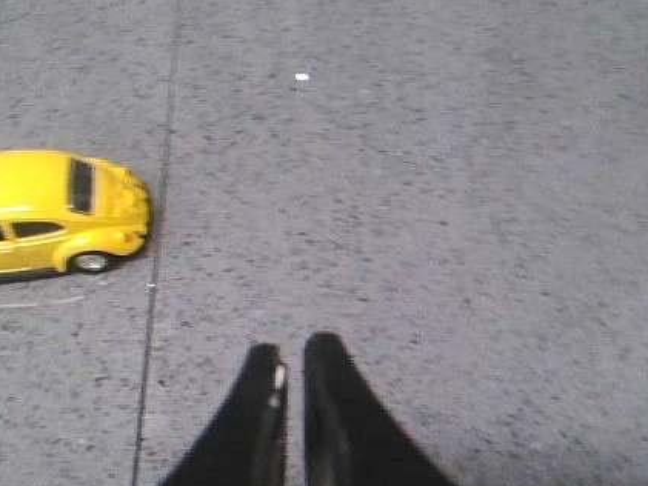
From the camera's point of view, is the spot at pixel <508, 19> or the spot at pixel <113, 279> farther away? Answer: The spot at pixel <508, 19>, it's more distant.
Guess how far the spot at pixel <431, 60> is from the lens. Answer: 363 millimetres or so.
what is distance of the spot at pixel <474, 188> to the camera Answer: Close to 323 millimetres.
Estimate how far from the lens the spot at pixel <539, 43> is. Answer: 368 millimetres from the camera.
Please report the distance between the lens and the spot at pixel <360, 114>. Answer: Roughly 346 millimetres from the viewpoint.
